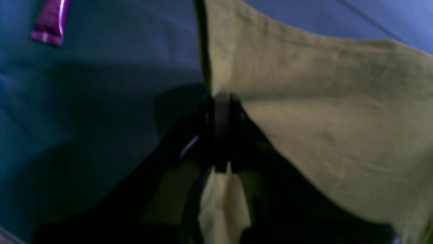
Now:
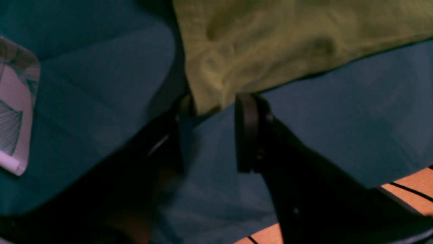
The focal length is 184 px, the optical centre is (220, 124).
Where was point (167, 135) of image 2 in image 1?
on the gripper
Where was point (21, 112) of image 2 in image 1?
out of view
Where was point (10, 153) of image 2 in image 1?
out of view
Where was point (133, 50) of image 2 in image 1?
out of view
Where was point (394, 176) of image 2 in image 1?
out of view
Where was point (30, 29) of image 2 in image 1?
out of view
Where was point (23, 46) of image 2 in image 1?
out of view
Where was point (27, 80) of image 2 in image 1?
out of view
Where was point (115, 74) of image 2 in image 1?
out of view
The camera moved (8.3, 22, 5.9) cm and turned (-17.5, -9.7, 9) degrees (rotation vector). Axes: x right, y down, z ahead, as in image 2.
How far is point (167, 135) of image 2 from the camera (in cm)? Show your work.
Same point in image 1: it moves with the camera, so can't triangulate
Depth ≈ 7.8 cm
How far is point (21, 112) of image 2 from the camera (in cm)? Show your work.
Same point in image 1: out of view, so can't triangulate
Depth ≈ 14.5 cm
